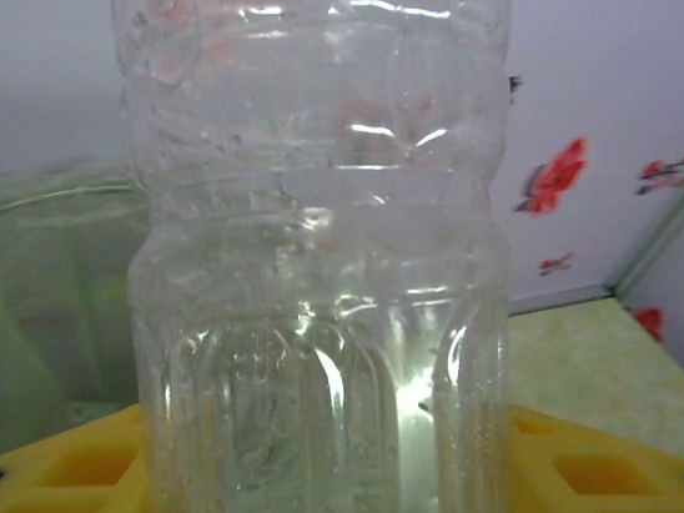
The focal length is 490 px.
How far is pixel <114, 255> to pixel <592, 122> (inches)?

Roughly 21.0 inches.

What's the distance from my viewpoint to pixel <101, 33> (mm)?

Roughly 327 millimeters.

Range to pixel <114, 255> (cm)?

Roughly 35.7 centimeters.

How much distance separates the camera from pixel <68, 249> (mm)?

Roughly 334 millimeters.

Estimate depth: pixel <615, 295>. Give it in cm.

Roughly 86.1 centimeters.

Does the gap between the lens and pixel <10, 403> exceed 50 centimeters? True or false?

False.

